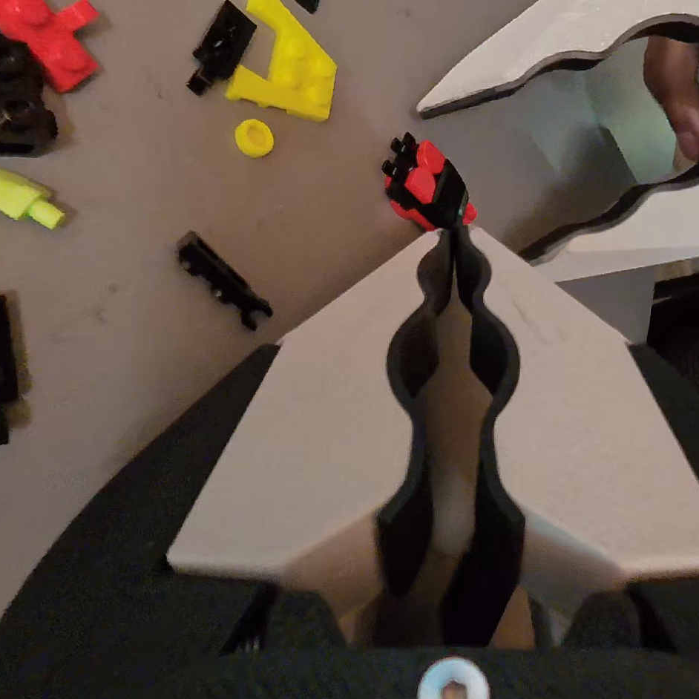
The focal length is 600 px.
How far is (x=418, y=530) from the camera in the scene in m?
0.083

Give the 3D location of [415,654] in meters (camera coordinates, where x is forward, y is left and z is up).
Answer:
(0.056, -0.007, -0.027)

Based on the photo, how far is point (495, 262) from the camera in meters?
0.113

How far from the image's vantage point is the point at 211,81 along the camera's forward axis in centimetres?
12.6

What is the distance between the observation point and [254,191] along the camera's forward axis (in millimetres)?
134

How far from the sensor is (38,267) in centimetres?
10.7

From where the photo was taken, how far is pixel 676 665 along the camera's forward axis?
0.166ft

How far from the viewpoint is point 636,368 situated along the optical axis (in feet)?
0.278

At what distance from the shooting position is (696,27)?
132mm

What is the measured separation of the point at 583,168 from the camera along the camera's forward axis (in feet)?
0.783
